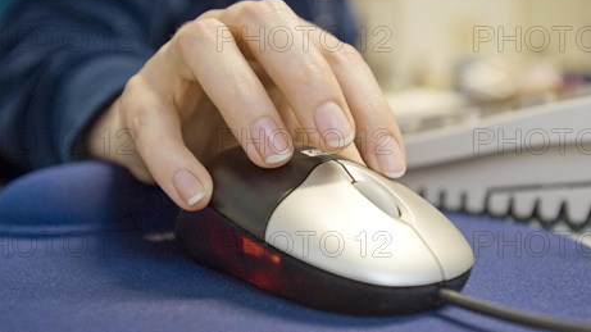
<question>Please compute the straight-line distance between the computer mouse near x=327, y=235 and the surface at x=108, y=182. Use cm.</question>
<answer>Around 14.8 cm, point to point.</answer>
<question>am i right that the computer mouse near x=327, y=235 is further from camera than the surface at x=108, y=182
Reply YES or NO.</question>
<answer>NO</answer>
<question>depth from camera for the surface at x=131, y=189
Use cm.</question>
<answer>About 45.7 cm from the camera.</answer>
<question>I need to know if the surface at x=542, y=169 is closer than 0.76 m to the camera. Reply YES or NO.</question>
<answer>YES</answer>
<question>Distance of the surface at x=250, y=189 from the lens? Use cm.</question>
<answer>Approximately 38.0 cm.</answer>
